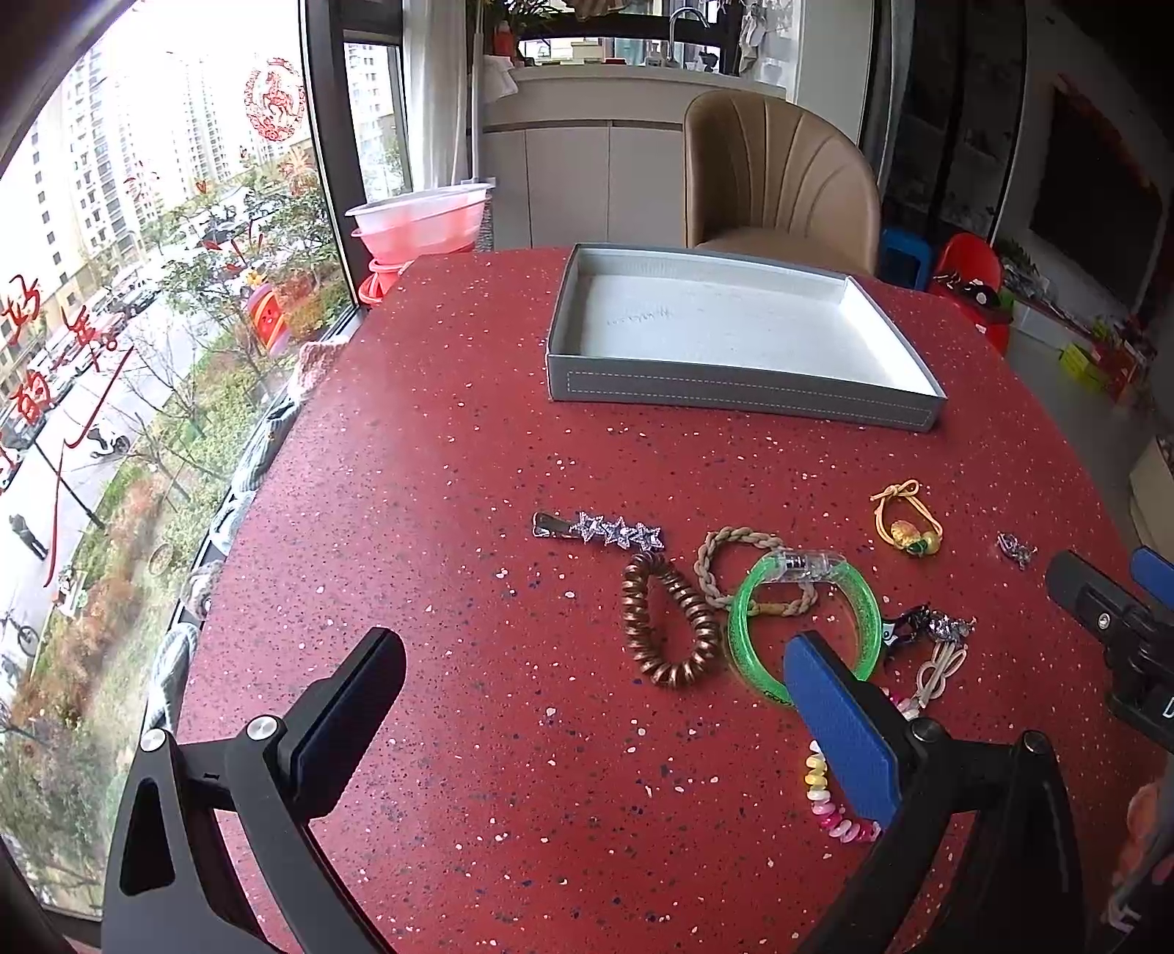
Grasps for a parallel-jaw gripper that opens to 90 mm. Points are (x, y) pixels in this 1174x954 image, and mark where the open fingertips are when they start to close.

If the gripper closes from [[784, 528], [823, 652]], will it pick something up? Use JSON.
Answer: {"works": true}

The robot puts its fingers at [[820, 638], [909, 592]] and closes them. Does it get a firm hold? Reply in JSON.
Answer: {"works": true}

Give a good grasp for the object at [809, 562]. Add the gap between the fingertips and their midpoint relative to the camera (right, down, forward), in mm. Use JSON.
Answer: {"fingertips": [[797, 547], [853, 705]], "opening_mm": 85, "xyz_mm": [109, 56, 185]}

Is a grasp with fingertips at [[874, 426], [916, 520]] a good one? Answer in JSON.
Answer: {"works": false, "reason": "blocked"}

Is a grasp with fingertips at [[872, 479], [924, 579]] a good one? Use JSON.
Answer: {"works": true}

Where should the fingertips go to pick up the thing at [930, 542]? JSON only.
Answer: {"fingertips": [[879, 484], [925, 572]]}

